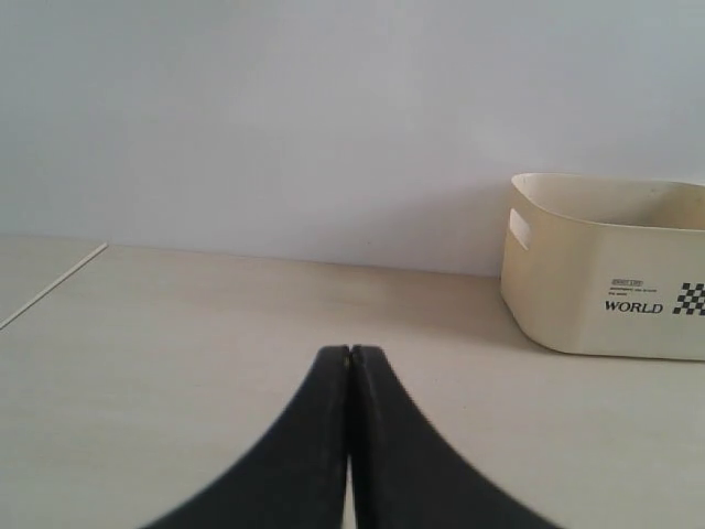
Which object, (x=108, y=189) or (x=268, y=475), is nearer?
(x=268, y=475)

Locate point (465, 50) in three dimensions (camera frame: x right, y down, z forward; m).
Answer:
(0.128, -0.211, 0.607)

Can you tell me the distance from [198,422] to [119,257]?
0.343 meters

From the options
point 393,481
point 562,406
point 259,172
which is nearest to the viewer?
point 393,481

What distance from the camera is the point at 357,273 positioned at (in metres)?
0.699

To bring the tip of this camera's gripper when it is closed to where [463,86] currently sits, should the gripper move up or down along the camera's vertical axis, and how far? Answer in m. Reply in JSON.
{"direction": "up", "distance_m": 0.207}

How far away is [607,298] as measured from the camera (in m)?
0.514

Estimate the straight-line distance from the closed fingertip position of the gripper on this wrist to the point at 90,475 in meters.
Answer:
0.349

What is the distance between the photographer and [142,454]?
40.4cm

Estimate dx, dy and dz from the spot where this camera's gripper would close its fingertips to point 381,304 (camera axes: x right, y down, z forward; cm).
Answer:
(3.4, 4.3, 50.7)

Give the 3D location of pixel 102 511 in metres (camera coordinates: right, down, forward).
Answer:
(-0.162, 0.178, 0.357)

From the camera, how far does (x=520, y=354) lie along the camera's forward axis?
54.6cm

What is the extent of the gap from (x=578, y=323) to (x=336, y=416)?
49.8 centimetres

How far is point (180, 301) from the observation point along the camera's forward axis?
0.610 m

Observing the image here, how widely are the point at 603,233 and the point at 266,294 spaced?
1.191 feet

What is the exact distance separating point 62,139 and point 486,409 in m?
0.602

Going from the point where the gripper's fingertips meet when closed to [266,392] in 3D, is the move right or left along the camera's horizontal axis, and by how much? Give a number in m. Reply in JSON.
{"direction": "left", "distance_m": 0.076}

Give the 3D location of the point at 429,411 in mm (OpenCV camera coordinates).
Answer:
(66, 146, 461)

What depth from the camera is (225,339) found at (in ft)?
1.789

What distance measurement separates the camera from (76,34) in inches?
25.20

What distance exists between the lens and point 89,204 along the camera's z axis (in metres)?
0.735

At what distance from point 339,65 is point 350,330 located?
0.989ft

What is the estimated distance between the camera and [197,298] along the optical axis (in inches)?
24.43

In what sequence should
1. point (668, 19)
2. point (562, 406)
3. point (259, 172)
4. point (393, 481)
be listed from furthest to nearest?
point (259, 172), point (668, 19), point (562, 406), point (393, 481)

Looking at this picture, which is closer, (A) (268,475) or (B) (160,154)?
(A) (268,475)

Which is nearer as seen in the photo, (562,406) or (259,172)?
(562,406)

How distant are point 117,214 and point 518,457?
1.908ft
